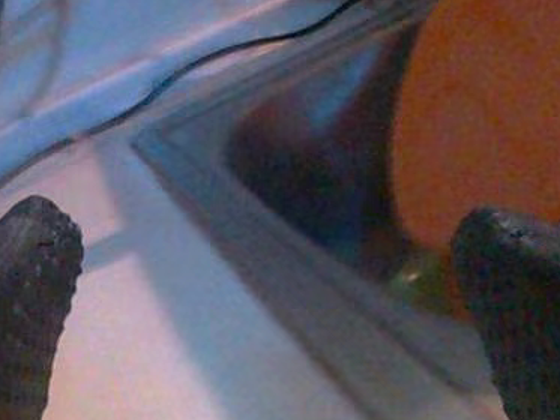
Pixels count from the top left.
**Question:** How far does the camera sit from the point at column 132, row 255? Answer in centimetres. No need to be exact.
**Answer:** 29 cm or so.

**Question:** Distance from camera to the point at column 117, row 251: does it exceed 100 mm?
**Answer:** Yes.

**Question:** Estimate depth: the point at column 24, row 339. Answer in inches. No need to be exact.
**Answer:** I'd say 3 in.

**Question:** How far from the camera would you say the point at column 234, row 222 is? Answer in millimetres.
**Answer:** Looks like 287 mm.

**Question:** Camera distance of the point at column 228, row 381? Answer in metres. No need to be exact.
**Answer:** It's 0.20 m away.

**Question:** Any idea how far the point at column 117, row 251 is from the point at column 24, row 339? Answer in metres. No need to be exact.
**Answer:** Roughly 0.23 m in a straight line.

